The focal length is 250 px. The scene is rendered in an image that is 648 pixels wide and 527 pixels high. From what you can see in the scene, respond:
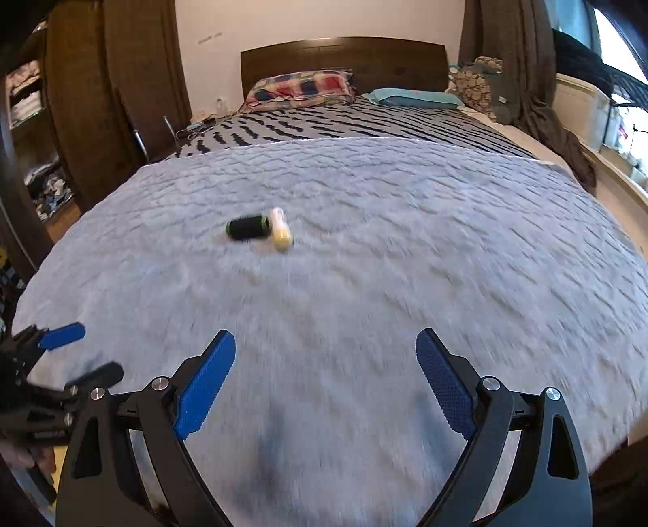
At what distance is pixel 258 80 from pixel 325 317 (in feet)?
5.98

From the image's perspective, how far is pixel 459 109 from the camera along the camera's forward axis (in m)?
1.07

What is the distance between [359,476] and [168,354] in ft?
0.58

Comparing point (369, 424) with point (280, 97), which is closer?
point (369, 424)

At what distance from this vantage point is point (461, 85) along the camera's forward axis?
1.10 metres

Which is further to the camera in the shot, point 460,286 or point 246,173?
point 246,173

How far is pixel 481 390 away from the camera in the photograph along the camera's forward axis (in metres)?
0.06

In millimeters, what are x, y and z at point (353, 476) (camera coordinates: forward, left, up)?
(107, -18, -123)

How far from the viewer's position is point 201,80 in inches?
54.50

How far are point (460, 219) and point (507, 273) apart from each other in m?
0.10

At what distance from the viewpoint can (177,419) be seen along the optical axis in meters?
0.06

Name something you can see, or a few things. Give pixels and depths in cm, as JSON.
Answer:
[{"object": "striped bedspread", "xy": [344, 122], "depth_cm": 77.9}, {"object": "dark headboard", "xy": [344, 57], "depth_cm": 121.4}, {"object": "teal pillow", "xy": [413, 97], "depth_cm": 106.6}, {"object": "checked pillow", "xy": [300, 87], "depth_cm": 112.7}, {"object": "white-and-yellow tube", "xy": [280, 230], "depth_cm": 27.0}, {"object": "light blue fluffy blanket", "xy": [385, 264], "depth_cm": 23.3}]

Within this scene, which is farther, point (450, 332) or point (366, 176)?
point (366, 176)

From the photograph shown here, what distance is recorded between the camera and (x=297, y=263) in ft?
0.82

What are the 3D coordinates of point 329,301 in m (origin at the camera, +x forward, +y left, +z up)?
(0.207, -0.005, -0.029)

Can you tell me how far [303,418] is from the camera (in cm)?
13.7

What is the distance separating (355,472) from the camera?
10.9 centimetres

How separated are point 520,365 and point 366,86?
1746 mm
